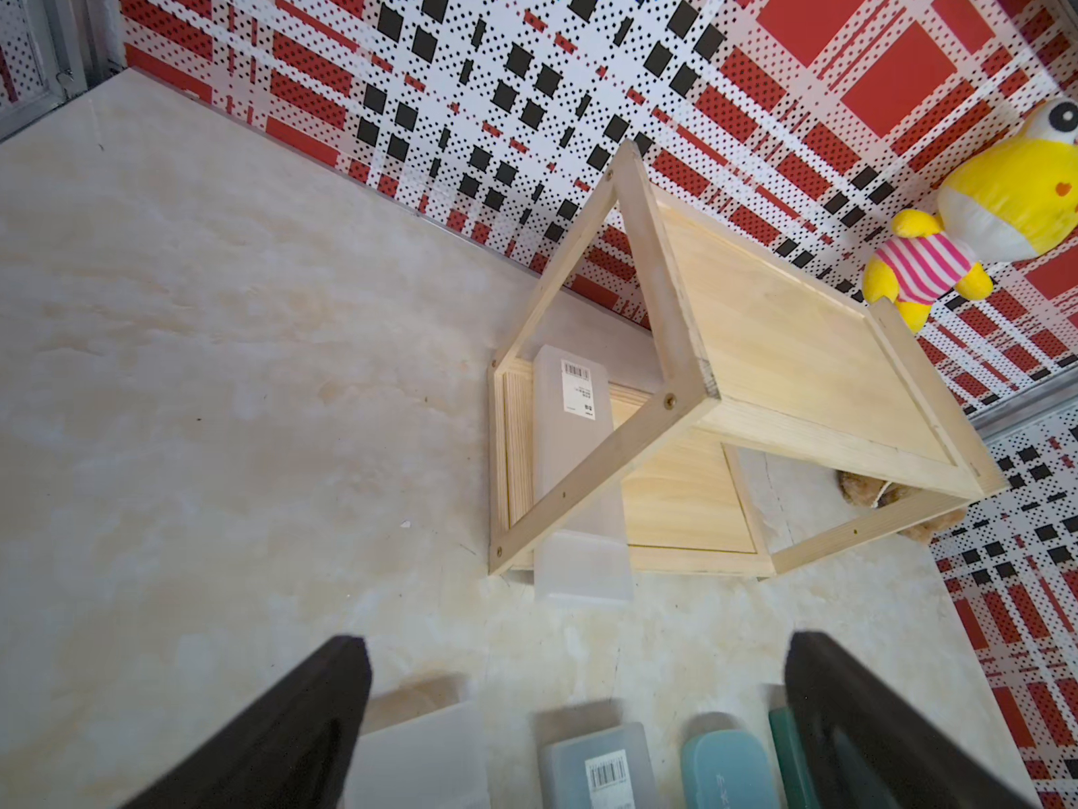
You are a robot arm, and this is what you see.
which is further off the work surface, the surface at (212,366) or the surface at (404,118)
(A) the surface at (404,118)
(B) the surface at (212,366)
A
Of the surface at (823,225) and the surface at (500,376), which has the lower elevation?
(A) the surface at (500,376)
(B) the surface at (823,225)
A
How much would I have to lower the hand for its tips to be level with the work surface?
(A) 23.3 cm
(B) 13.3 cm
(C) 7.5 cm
A
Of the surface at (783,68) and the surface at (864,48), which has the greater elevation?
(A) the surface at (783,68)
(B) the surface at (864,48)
B
